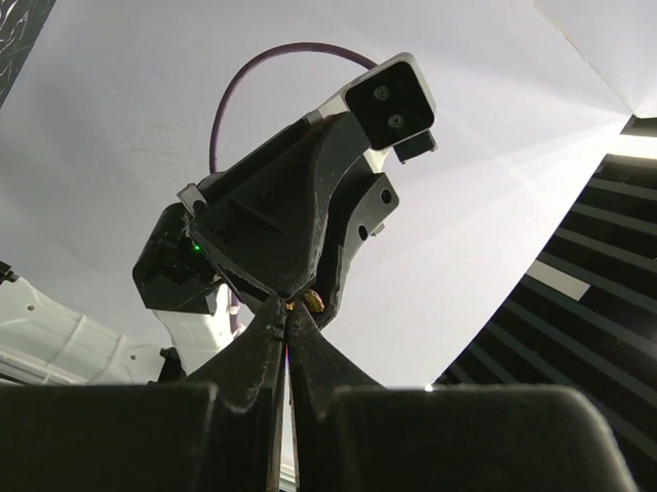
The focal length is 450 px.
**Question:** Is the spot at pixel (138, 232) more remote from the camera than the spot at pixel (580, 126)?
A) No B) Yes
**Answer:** A

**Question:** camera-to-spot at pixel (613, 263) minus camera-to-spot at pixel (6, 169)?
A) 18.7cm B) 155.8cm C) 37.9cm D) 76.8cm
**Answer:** B

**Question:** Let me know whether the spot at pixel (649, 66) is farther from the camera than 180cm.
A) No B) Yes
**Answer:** A

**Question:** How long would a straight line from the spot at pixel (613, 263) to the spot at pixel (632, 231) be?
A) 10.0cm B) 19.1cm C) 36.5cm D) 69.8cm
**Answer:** B

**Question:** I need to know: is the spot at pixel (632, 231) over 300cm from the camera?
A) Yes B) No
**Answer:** B

